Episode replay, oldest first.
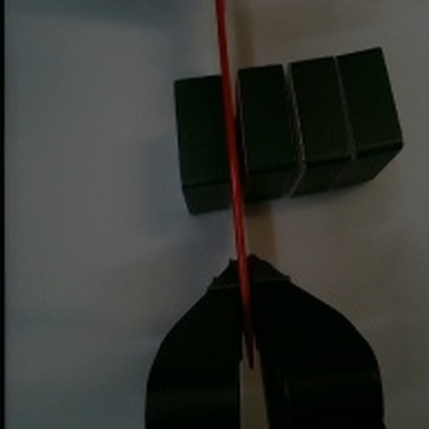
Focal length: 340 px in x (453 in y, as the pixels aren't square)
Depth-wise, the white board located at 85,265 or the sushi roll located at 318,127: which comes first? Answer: sushi roll
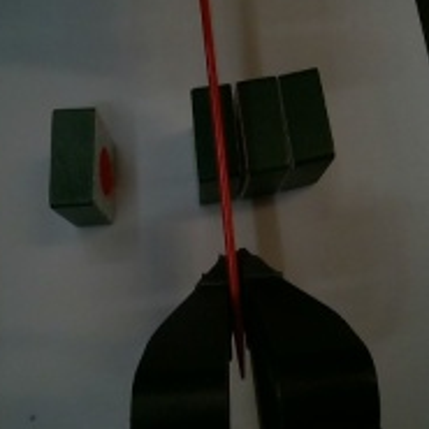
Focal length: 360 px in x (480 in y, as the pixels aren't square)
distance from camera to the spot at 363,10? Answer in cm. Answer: 22
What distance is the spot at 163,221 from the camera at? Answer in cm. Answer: 20
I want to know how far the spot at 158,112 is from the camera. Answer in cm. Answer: 21
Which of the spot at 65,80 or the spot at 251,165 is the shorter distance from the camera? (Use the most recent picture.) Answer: spot at 251,165
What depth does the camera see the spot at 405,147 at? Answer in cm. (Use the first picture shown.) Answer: 17
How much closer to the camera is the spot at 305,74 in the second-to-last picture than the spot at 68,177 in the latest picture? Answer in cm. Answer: 2
